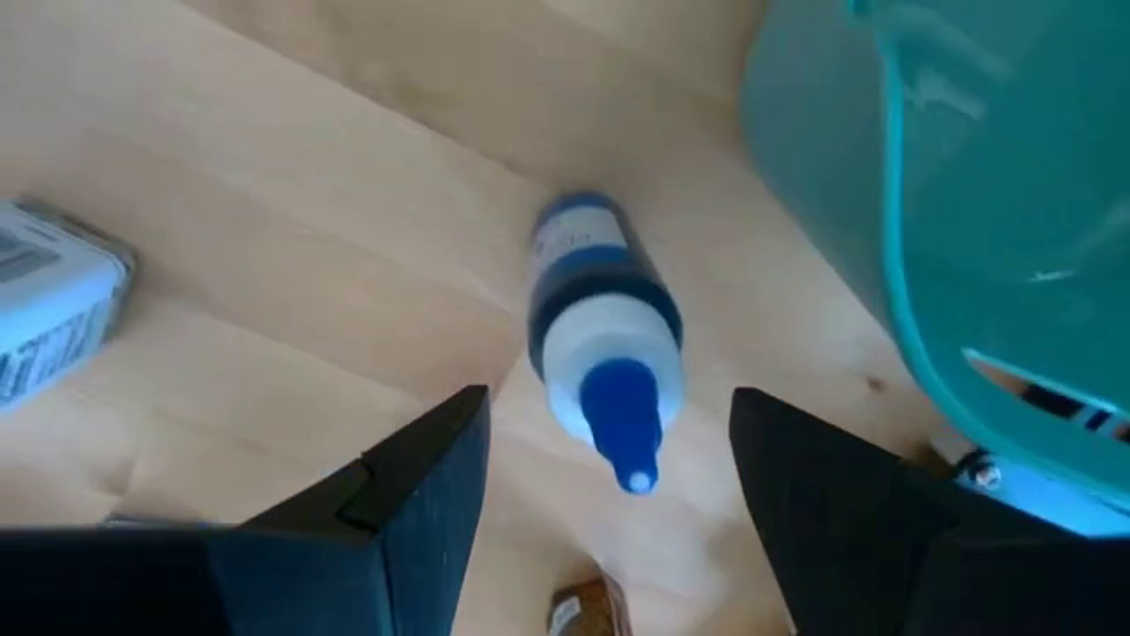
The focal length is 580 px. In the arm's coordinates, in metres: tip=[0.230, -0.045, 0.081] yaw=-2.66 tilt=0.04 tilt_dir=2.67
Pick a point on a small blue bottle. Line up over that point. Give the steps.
Small blue bottle: at (606, 324)
Going straight down, the gripper lands at: (617, 413)
Error right in the picture ≈ -0.002 m
Error up in the picture ≈ 0.018 m
Picture right, in the arm's axes = (cos(yaw), sin(yaw)) = (cos(-2.66), sin(-2.66)) = (-0.886, -0.463)
Picture up, in the arm's axes = (-sin(yaw), cos(yaw)) = (0.463, -0.886)
Move = error right × picture right + error up × picture up = -0.002 × (-0.886, -0.463) + 0.018 × (0.463, -0.886) = (0.010, -0.015) m
Goal = tip + move = (0.230, -0.045) + (0.010, -0.015) = (0.240, -0.060) m
Length of the move = √(0.010² + (-0.015)²) = 0.018 m
Lined up to begin with (within 0.02 m)? 0.018 < 0.02, so yes
